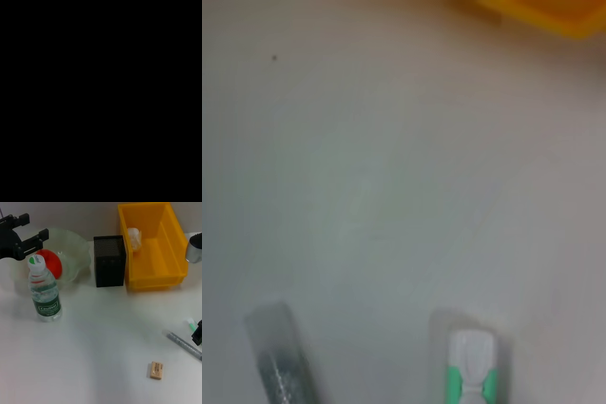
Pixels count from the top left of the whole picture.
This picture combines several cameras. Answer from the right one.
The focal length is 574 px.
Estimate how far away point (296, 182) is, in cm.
19.8
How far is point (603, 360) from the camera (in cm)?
19.1
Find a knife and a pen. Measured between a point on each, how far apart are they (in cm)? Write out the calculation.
Knife: at (473, 390), depth ≈ 18.3 cm
Pen: at (288, 381), depth ≈ 18.8 cm
Gap across the image ≈ 5.9 cm
Depth gap = 18.8 - 18.3 = 0.5 cm
Total distance = √(gap across the image² + depth gap²) = √(5.9² + 0.5²) = 5.9 cm
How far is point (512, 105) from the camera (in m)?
0.195
